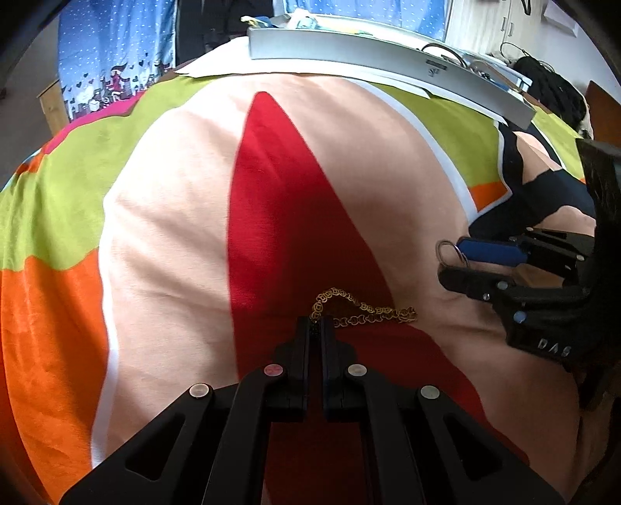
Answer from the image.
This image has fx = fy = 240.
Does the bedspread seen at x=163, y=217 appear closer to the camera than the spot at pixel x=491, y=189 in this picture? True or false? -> True
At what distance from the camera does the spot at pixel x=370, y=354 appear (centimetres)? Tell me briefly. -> Measured from the camera, the spot at pixel x=370, y=354 is 11.3 cm away.
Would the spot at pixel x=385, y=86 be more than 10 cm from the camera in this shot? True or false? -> True
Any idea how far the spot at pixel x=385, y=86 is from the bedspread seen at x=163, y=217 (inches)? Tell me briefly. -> Going straight from the spot at pixel x=385, y=86 to the bedspread seen at x=163, y=217 covers 7.8 in.
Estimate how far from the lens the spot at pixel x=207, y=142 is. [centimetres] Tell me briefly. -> From the lens, the spot at pixel x=207, y=142 is about 12.7 cm away.
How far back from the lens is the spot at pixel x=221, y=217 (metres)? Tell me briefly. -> Measured from the camera, the spot at pixel x=221, y=217 is 0.126 m away.
